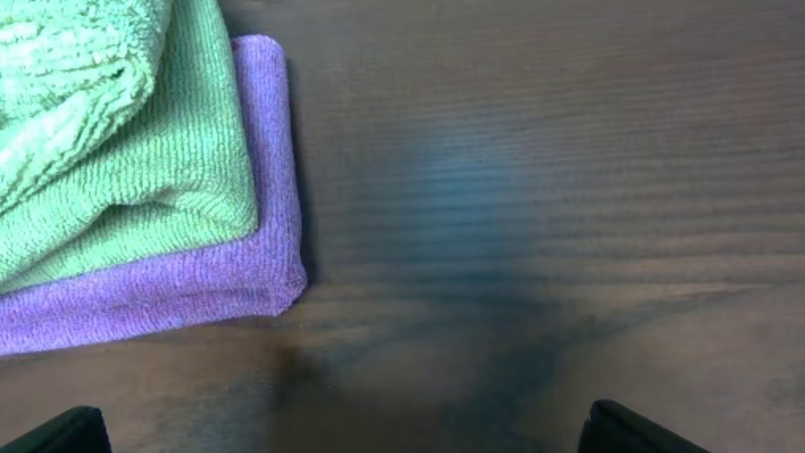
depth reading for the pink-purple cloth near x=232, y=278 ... 17.0 cm
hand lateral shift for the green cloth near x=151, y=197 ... Left: 5.2 cm
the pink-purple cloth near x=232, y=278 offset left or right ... Left: 3.3 cm
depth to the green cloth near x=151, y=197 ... 14.9 cm
